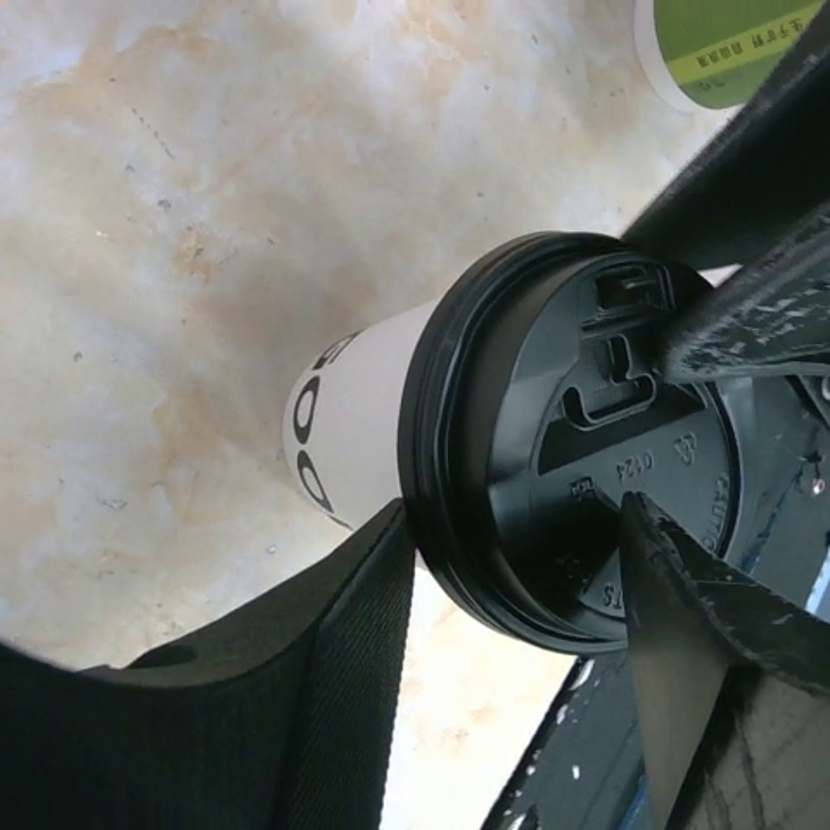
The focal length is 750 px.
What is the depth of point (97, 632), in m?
0.199
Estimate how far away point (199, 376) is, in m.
0.214
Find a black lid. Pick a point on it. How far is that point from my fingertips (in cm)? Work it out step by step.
Where the fingertips would meet: at (517, 512), depth ≈ 14.9 cm
Black lid: at (549, 424), depth ≈ 14.1 cm
Ahead = object depth - fingertip depth = 14.1 - 14.9 = -0.8 cm
Right of the fingertips ≈ 0.6 cm
Down from the fingertips ≈ -1.8 cm
Straight-line distance = √(ahead² + right² + down²) = √((-0.8)² + 0.6² + (-1.8)²) = 2.1 cm
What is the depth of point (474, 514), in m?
0.137
